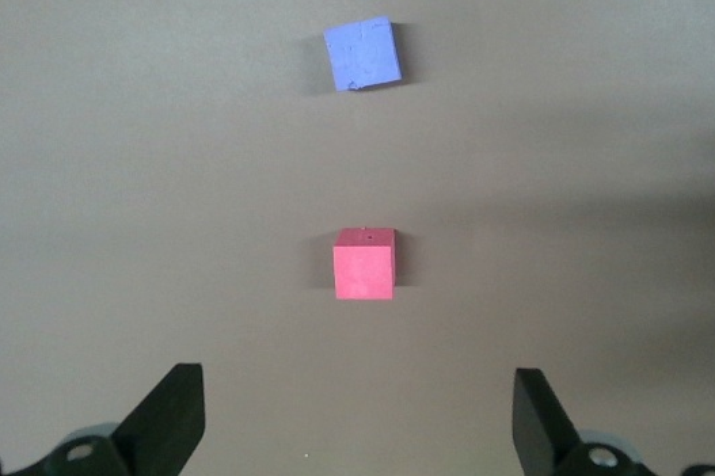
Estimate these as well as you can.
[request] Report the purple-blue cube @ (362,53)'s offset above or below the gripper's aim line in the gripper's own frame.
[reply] up: 17.0 centimeters
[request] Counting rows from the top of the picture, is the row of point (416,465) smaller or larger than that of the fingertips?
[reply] larger
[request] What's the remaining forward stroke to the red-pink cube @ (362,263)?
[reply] 37.7 centimeters
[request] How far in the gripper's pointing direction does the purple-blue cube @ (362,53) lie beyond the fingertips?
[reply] 34.5 centimeters
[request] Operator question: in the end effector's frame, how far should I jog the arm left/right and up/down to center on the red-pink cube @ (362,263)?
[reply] left: 2.1 centimeters / down: 3.7 centimeters
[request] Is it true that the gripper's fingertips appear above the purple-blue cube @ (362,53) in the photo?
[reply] no
